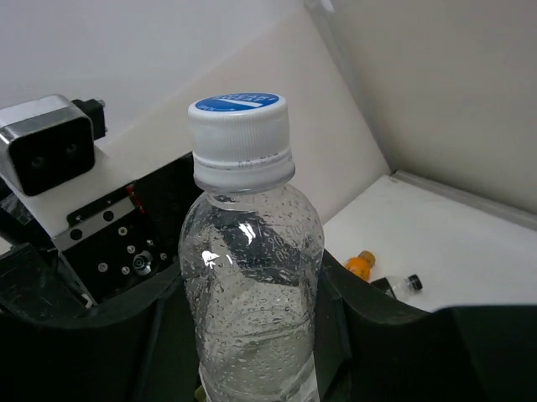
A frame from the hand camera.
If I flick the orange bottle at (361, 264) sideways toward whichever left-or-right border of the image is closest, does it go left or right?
right

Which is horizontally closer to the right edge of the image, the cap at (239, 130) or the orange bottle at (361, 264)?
the orange bottle

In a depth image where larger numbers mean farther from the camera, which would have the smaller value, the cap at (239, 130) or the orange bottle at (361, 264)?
the cap

